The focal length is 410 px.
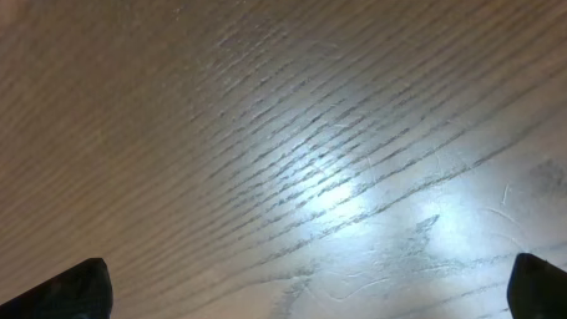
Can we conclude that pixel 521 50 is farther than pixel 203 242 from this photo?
No

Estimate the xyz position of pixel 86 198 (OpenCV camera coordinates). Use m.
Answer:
(-0.100, 0.020, 0.212)

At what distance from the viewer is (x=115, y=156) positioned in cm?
19.9

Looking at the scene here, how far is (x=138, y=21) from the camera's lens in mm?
167

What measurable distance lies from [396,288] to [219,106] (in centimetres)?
13.3

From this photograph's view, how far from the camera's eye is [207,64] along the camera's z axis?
0.171 m

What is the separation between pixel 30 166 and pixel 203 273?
103 mm

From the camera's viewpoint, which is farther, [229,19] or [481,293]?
[481,293]

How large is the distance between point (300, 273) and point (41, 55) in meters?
0.161

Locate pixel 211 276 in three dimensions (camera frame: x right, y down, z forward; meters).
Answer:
(-0.039, 0.064, 0.227)

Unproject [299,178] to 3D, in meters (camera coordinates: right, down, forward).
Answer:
(0.008, 0.009, 0.192)

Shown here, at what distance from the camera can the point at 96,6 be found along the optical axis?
16.6 cm

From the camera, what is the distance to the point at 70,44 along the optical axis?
0.175 meters

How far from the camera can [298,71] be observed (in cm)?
16.8

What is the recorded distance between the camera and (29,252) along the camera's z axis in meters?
0.235

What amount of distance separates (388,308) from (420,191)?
0.077 m

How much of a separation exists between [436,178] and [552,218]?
0.061 metres

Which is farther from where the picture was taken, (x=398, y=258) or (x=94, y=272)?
(x=398, y=258)

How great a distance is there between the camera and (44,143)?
20.0cm

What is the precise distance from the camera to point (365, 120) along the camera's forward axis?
0.572ft

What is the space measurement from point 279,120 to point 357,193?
0.051 meters

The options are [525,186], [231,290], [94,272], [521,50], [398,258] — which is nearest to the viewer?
[94,272]

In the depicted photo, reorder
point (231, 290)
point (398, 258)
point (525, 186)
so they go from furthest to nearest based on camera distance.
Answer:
1. point (231, 290)
2. point (398, 258)
3. point (525, 186)
